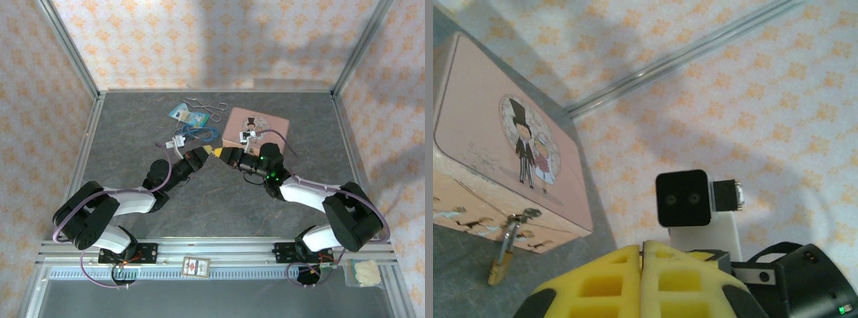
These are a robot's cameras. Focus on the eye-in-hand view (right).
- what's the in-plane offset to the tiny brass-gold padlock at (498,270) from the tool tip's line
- 15.5 cm to the left and 15.2 cm down in the tool frame.
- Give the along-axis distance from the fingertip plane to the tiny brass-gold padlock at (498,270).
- Roughly 12.3 cm ahead of the tips.
